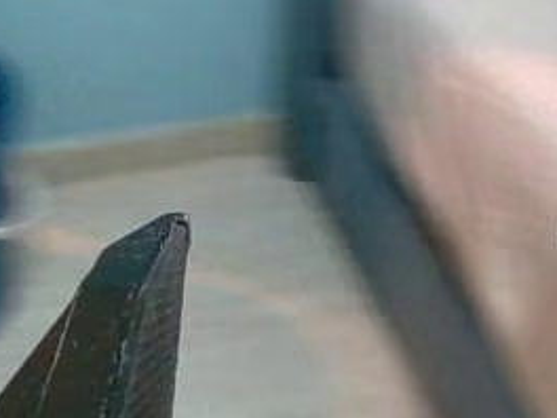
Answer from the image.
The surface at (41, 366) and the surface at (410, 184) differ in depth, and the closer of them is the surface at (41, 366).
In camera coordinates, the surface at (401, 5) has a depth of 869 mm.
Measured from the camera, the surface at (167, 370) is 95 mm away.
